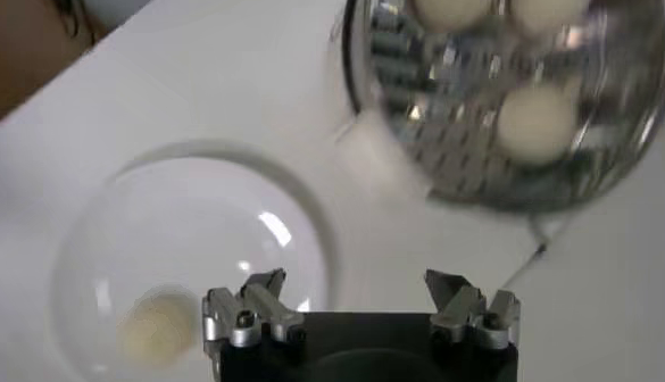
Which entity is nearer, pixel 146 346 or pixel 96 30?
pixel 146 346

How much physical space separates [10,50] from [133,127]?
71.6 centimetres

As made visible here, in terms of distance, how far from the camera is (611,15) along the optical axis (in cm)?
34.8

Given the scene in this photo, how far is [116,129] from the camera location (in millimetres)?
433

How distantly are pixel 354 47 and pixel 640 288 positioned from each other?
0.627m

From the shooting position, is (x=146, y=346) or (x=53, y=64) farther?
(x=53, y=64)

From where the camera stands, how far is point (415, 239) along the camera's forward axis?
0.518 metres

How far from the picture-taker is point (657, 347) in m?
0.612

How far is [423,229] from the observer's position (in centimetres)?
51.9

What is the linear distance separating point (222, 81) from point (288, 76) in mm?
80

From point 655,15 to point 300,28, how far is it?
360mm

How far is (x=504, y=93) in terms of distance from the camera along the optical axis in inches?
14.07

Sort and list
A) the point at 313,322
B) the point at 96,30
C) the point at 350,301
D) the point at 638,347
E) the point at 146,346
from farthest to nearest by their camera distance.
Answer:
1. the point at 96,30
2. the point at 638,347
3. the point at 350,301
4. the point at 146,346
5. the point at 313,322

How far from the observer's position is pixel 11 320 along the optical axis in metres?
0.429

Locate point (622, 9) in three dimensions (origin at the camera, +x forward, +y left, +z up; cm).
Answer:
(34.3, -27.4, 17.1)

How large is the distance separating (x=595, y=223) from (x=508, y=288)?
175 millimetres

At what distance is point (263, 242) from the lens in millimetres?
473

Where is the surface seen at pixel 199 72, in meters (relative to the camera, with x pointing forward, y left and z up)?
(0.446, 0.159, 0.142)

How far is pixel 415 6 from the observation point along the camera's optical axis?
13.11 inches

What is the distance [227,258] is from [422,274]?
0.875 feet

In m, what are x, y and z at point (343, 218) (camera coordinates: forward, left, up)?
(0.496, -0.015, -0.037)

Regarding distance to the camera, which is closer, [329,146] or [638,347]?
[329,146]

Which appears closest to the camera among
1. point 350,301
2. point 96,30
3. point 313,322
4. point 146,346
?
point 313,322
